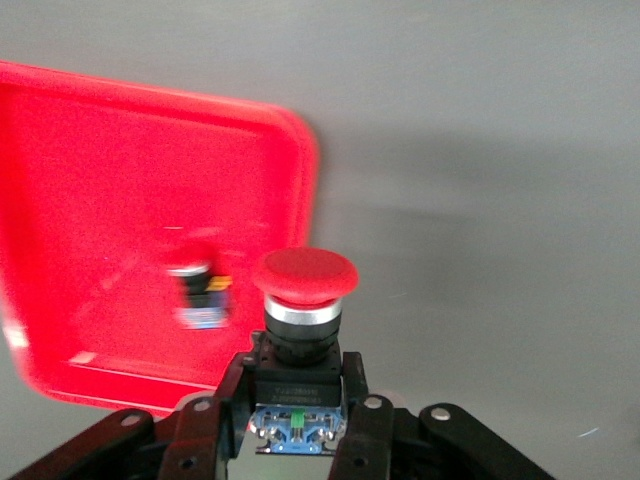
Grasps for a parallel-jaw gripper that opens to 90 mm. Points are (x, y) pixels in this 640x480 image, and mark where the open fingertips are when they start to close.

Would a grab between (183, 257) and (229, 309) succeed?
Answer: No

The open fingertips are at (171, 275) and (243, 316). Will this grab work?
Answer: Yes

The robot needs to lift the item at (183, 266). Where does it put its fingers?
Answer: [[174, 290], [240, 277]]

